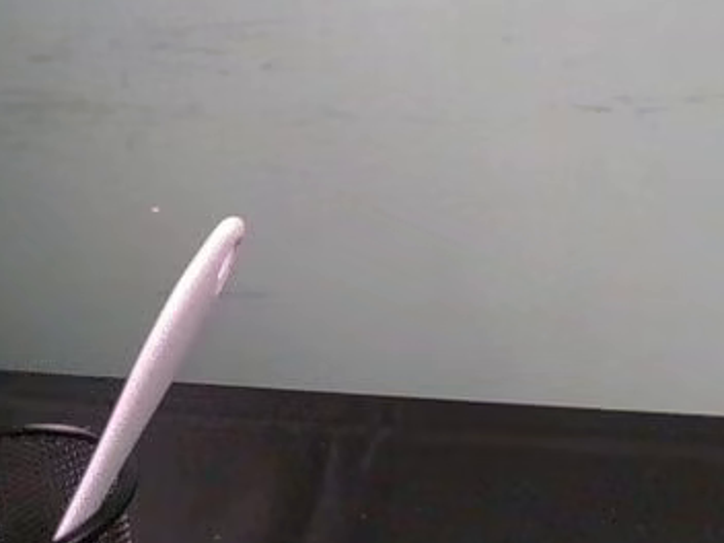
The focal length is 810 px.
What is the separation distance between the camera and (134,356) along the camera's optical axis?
901 mm

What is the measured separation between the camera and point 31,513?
0.290 m

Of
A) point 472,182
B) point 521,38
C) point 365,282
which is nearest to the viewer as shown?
point 521,38

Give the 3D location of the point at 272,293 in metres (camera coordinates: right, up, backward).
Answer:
(-0.094, -0.023, -0.845)

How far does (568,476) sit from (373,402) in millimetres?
127

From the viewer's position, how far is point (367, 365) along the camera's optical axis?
853 mm

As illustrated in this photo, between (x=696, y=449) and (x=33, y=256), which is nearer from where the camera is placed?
(x=696, y=449)

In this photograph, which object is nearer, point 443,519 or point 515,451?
point 443,519

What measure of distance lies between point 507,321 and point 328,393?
349 millimetres

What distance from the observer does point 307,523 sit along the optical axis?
39.4 centimetres

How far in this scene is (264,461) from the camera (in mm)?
442

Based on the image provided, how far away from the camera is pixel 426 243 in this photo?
2.620 ft

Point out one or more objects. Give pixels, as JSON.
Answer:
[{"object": "spoon", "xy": [149, 402]}]

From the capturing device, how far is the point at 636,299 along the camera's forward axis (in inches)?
30.75

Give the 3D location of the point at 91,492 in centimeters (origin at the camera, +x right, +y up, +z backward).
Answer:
(-7.9, -6.5, -23.2)

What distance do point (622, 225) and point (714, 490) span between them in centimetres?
38.5

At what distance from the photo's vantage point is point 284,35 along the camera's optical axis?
75.8 cm

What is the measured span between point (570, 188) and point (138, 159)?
42.6 centimetres
